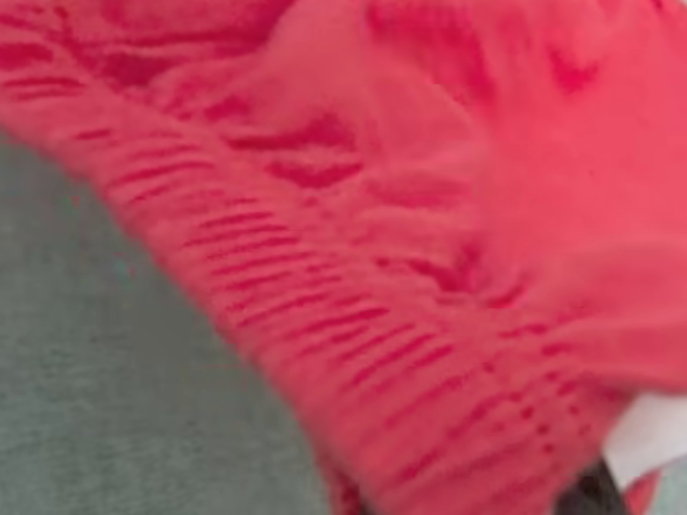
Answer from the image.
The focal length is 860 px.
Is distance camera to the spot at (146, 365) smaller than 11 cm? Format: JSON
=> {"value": false}
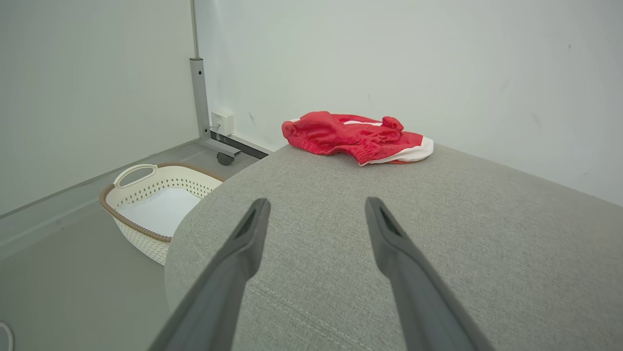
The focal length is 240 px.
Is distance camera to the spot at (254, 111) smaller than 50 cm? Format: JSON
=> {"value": false}
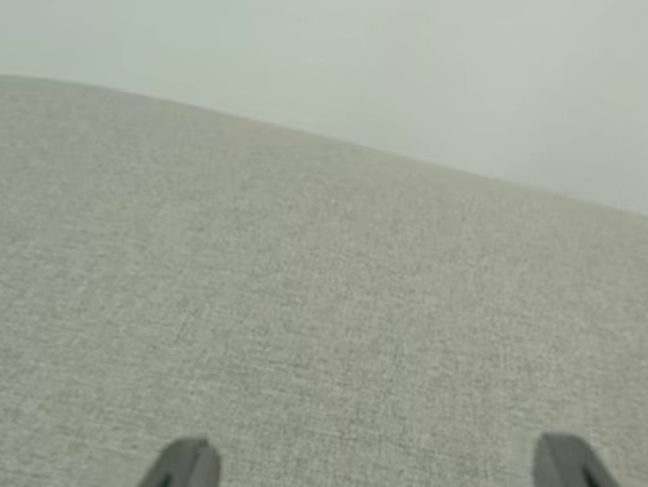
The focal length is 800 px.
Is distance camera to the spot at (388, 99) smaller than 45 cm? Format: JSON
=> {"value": false}
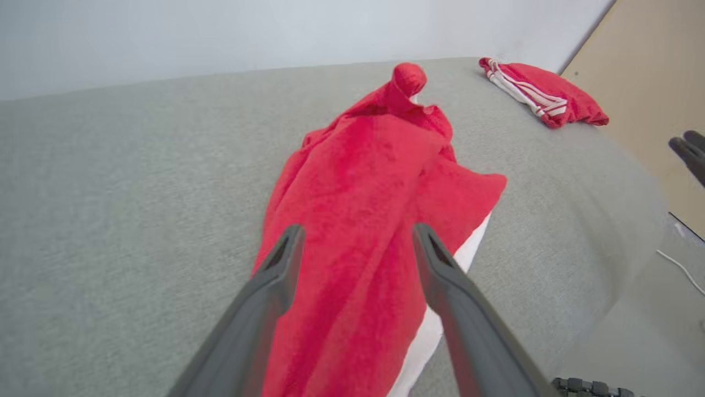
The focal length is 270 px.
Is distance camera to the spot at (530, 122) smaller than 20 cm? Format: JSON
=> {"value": false}
